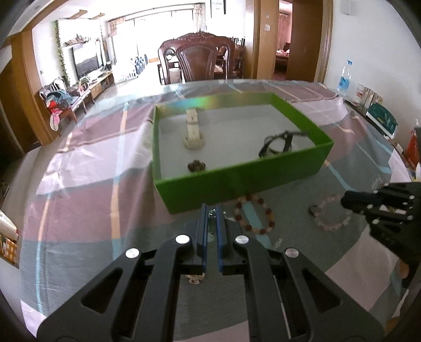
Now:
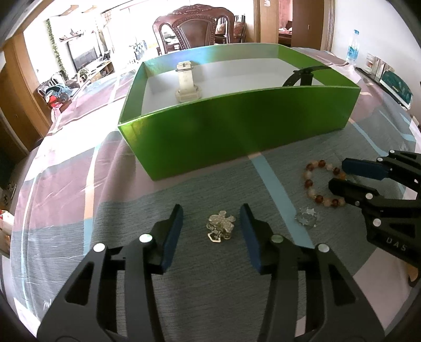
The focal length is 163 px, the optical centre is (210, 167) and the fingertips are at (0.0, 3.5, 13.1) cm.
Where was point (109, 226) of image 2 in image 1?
[138, 244]
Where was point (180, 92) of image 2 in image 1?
[188, 140]
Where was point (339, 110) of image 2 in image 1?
[314, 162]
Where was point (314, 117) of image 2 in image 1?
[291, 171]
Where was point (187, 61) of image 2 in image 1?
[194, 111]
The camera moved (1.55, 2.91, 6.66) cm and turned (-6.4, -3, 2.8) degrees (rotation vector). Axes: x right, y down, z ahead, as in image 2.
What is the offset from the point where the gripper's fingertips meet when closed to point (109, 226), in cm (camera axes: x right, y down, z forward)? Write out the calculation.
Same point in image 1: (138, 244)
Lens distortion: too large to triangulate
Depth ≈ 11.9 cm
Right of the camera ≈ -9.3 cm
Down from the camera ≈ 5.4 cm
Offset = (right, down, depth) − fingertips = (-9.3, 5.4, 11.9) − (0.0, 3.5, 13.1) = (-9.3, 1.9, -1.2) cm
Is that point where the fingertips would close? no
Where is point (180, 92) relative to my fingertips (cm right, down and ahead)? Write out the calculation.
Same point in image 1: (188, 140)
Lens distortion: too large to triangulate
Depth ≈ 20.8 cm
Right of the camera ≈ -4.3 cm
Down from the camera ≈ -10.4 cm
Offset = (right, down, depth) − fingertips = (-4.3, -10.4, 20.8) − (0.0, 3.5, 13.1) = (-4.3, -13.9, 7.7) cm
Is that point where the fingertips would close? no
